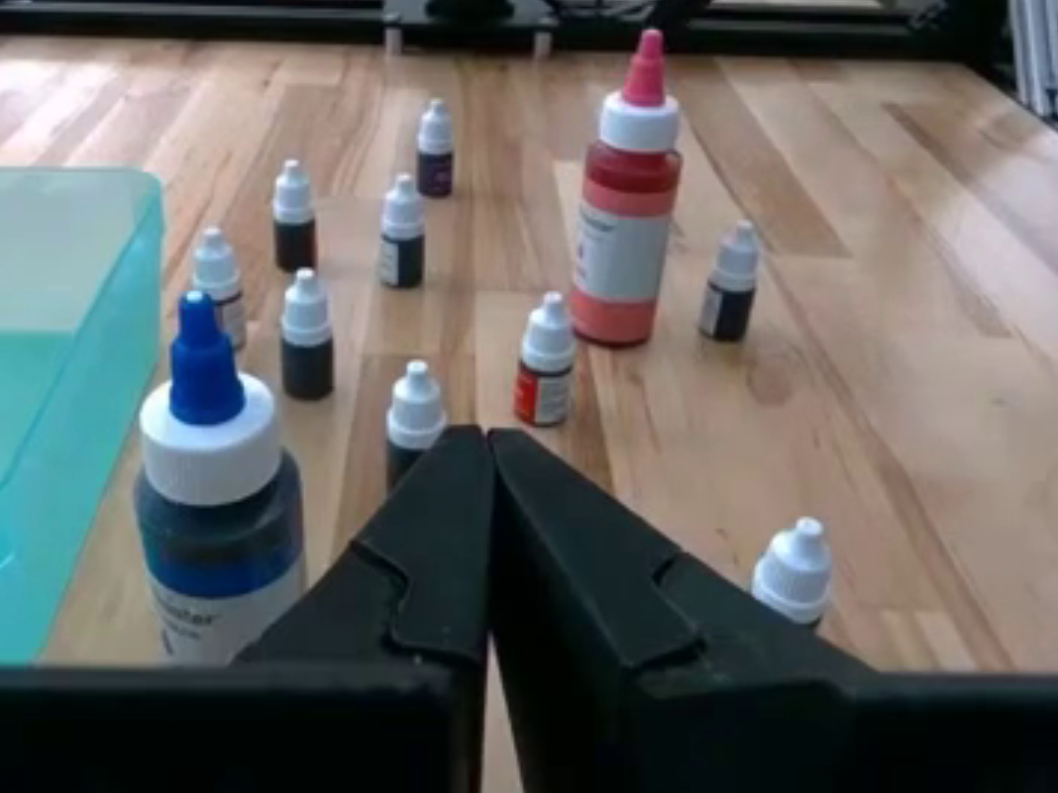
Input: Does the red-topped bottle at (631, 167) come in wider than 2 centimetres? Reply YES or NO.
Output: YES.
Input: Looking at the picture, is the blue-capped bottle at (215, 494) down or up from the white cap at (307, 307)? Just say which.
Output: Down.
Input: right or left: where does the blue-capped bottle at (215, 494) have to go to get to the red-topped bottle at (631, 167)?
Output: Right.
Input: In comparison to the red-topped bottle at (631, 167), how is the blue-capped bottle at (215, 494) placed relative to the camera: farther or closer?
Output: Closer.
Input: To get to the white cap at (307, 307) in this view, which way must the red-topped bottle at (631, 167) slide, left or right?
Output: Left.
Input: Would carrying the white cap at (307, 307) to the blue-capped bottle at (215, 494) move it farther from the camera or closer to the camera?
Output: Closer.
